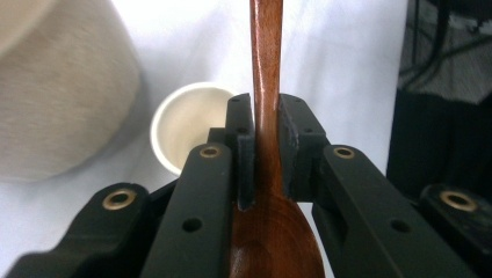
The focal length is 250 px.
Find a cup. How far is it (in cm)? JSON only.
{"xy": [192, 110], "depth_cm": 17.2}
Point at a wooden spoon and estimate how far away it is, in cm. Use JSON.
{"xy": [274, 251], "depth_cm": 8.8}
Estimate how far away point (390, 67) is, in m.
0.245
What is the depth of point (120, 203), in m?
0.063
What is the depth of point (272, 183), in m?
0.093
